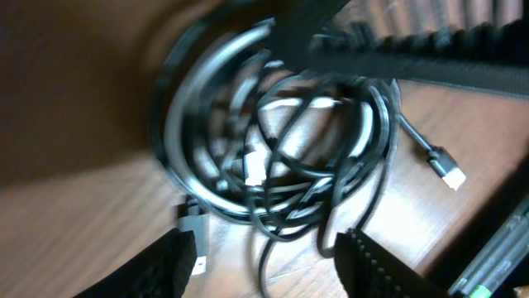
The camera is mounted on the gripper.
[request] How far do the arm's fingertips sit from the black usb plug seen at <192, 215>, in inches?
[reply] About 2.4 inches.
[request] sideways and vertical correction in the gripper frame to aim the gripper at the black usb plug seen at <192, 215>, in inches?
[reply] 1.5 inches to the left, 0.9 inches down.
